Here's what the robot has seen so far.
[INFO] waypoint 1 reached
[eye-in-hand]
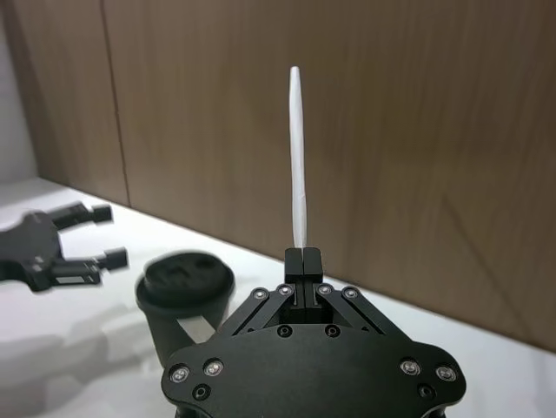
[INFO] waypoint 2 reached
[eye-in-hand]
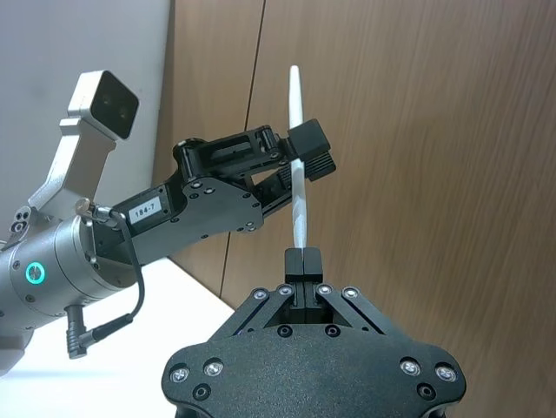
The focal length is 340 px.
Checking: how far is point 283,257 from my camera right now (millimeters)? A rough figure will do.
559 millimetres

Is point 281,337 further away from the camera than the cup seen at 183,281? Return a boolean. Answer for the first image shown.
false

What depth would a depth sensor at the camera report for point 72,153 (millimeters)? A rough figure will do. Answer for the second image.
253 millimetres

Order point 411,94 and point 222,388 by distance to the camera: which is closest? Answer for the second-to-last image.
point 222,388

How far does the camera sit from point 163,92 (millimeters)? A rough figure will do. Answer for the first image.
550 millimetres

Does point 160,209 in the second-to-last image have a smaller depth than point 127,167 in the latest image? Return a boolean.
true

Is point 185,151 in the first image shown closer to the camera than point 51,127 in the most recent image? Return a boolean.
true

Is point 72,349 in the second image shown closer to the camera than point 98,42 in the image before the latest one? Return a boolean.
true

